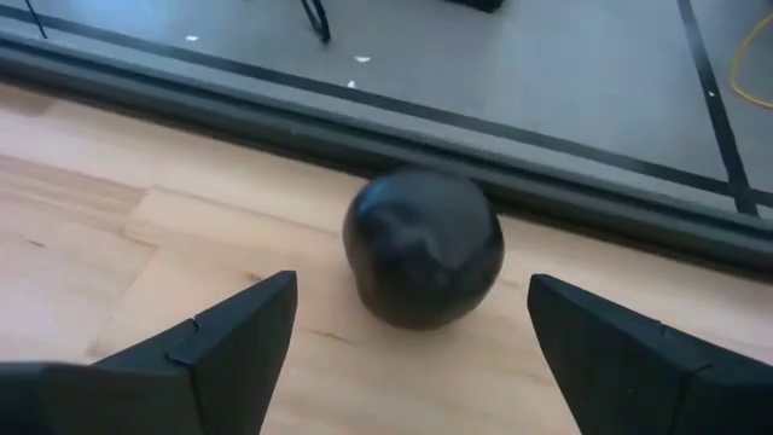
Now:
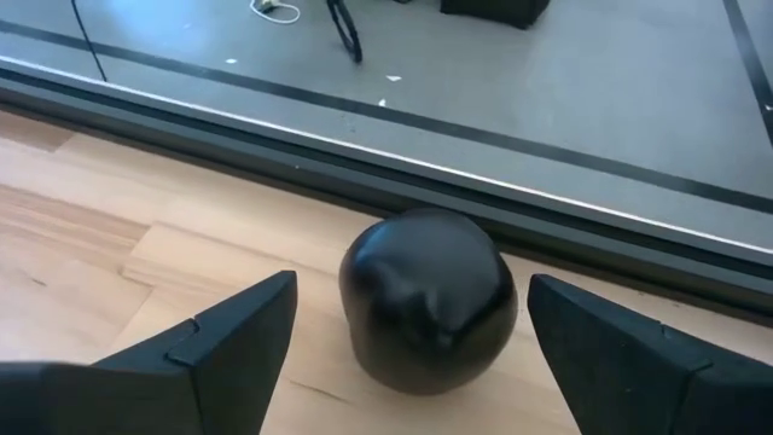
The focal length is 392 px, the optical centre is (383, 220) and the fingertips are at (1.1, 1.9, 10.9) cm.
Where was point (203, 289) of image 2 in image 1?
[206, 248]
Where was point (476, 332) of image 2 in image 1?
[471, 272]
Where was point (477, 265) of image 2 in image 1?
[471, 213]
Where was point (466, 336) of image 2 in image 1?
[463, 275]
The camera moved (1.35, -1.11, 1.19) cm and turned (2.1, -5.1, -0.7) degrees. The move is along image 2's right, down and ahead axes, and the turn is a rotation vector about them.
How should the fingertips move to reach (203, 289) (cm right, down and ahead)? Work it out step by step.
In image 1: (206, 248)
Lens distortion: small
Corrected for the turn = (206, 248) rotated by (-2.1, 5.1, 0.7) degrees = (246, 259)
Shift in x = 246 - 203 = 43 px
Pixels from centre = 246 - 383 = -137 px
Depth = (focal length * move right - pixels from centre * move ahead) / shift = (392 * 1.35 - (-137) * 1.19) / 43 = (529.2 - (-163.03)) / 43 = 692.23 / 43 = 16.1 cm
Right of the camera = (x - centre x) * depth / focal length = (203 - 383) * 16.1 / 392 = -7.4 cm
Down from the camera = (y - centre y) * depth / focal length = (289 - 220) * 16.1 / 392 = 2.8 cm
Offset = (right, down, depth) - fingertips = (-7.4, 2.8, 16.1) - (1.1, 1.9, 10.9) = (-8.5, 0.9, 5.2) cm
Is that point where the fingertips would close? no
